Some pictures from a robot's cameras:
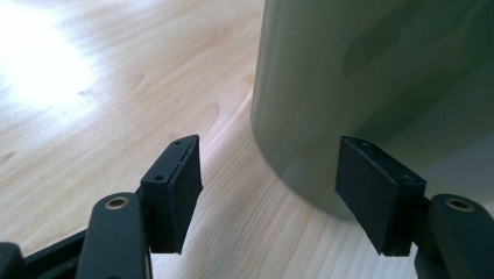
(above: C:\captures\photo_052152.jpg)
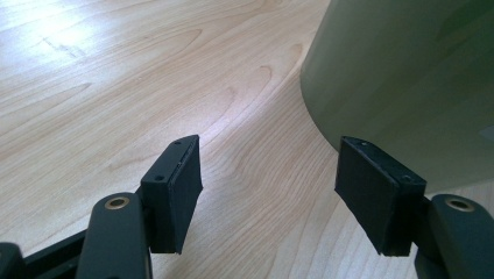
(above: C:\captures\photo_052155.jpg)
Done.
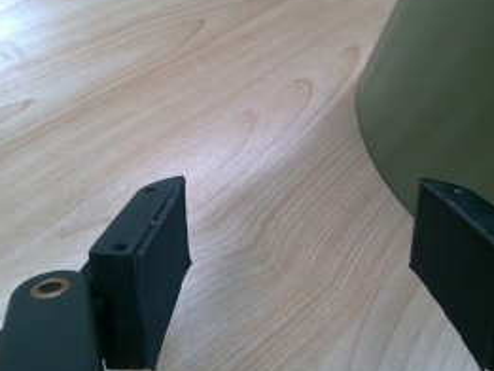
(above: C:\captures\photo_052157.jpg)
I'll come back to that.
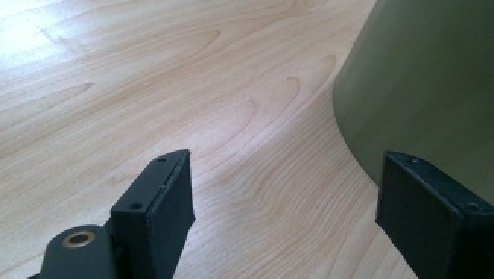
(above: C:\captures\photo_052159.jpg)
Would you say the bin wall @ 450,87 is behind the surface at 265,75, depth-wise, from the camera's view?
No
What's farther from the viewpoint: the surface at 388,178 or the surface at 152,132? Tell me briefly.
The surface at 152,132, I'd say.
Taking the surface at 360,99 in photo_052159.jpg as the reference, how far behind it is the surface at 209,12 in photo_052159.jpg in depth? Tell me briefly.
The surface at 209,12 in photo_052159.jpg is 57 millimetres farther back.
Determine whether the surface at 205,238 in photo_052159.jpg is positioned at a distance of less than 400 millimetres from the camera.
Yes
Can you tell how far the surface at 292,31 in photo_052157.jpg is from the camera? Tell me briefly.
Its depth is about 236 millimetres.
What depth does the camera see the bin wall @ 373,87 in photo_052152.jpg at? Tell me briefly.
It's about 95 millimetres away.
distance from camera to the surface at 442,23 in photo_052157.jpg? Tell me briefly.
About 143 millimetres.
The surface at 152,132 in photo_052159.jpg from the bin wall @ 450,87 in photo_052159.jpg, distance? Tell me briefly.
approx 145 millimetres
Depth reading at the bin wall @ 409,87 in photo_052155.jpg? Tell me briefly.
Somewhere near 123 millimetres.
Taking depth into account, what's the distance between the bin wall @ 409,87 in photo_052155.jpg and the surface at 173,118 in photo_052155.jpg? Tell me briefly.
It comes to 134 millimetres.
